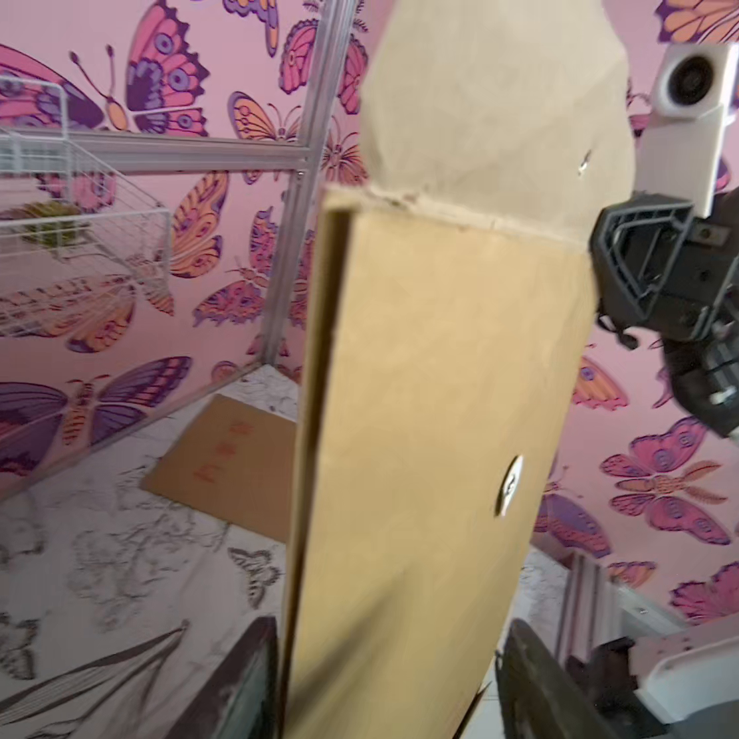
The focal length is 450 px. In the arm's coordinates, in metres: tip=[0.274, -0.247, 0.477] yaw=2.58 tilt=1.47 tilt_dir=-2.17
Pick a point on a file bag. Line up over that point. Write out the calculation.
File bag: at (432, 414)
Where the gripper would land: (374, 678)
Offset right in the image ≈ -0.005 m (as if seen from straight overhead; perspective puts the point's pixel right of the landing spot)
Offset up in the image ≈ 0.018 m
Image right, in the arm's axes = (cos(yaw), sin(yaw)) = (cos(2.58), sin(2.58)) = (-0.846, 0.533)
Image up, in the arm's axes = (-sin(yaw), cos(yaw)) = (-0.533, -0.846)
Move = offset right × image right + offset up × image up = -0.005 × (-0.846, 0.533) + 0.018 × (-0.533, -0.846) = (-0.005, -0.018) m
New position = tip + move = (0.274, -0.247) + (-0.005, -0.018) = (0.269, -0.265) m
Length of the move = √((-0.005)² + (-0.018)²) = 0.019 m
Lined up before the move (within 0.02 m)? 0.019 < 0.02, so yes
